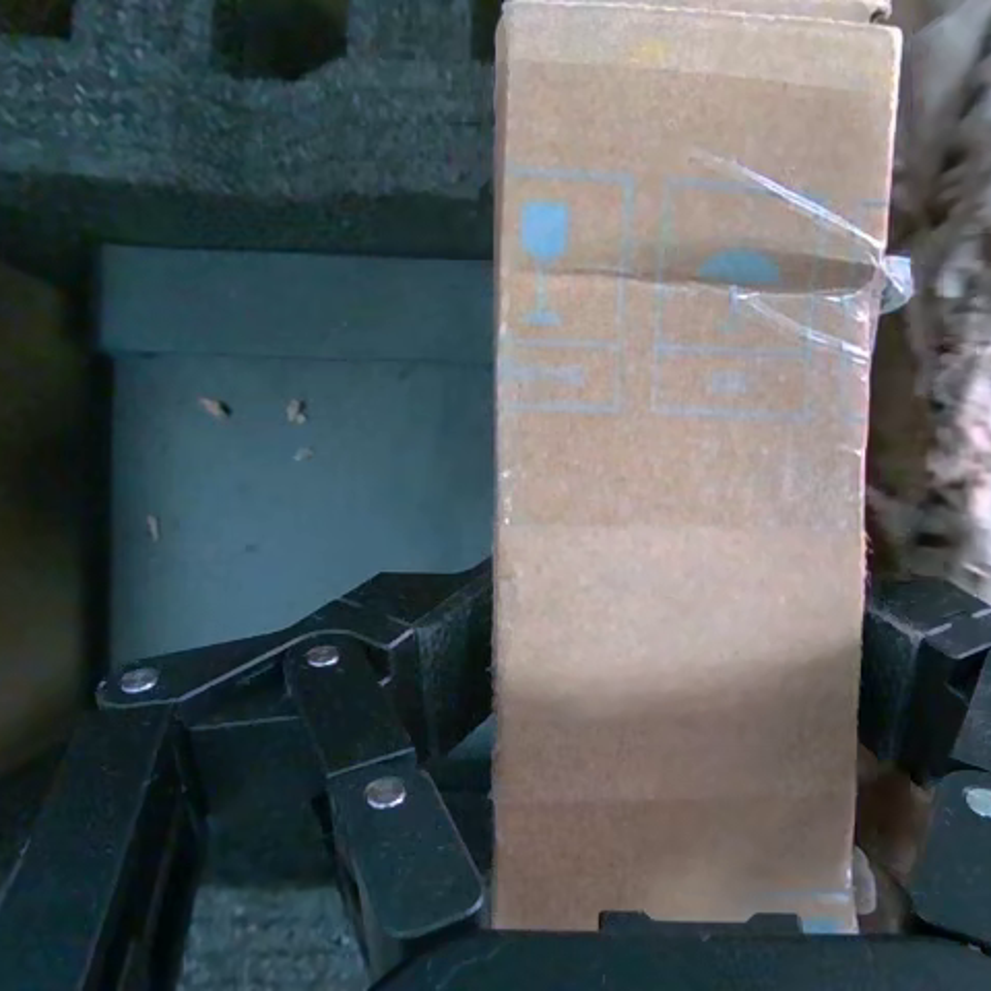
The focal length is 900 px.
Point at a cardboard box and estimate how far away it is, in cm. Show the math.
Position in the image: (696, 118)
Edge pixels: (499, 460), (862, 468)
Apparent span = √((862 - 499)² + (468 - 460)²) = 363 px
Actual span ≈ 5.0 cm
Depth = focal length · actual span / apparent span = 900 · 5.0 / 363 = 12.4 cm
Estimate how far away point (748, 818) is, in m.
0.126
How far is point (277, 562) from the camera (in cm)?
37.5
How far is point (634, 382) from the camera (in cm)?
12.0
